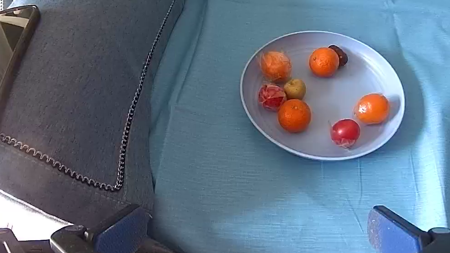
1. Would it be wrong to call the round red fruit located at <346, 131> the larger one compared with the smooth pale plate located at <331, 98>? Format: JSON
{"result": "yes"}
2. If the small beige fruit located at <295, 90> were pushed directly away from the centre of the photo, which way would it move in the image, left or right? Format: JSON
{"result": "right"}
